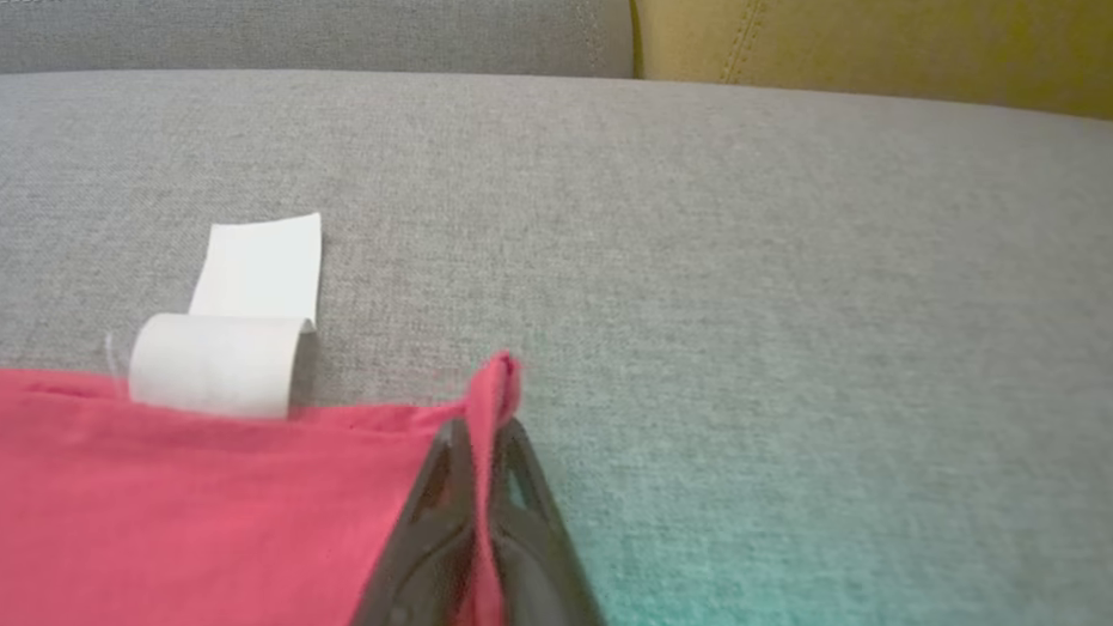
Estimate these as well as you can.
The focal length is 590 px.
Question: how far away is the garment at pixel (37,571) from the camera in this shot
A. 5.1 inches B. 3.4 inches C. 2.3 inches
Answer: B

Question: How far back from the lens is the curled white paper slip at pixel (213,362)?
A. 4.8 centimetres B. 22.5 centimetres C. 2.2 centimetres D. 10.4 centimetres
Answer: D

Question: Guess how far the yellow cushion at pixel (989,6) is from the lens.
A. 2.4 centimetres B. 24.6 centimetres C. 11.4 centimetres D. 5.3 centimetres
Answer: B

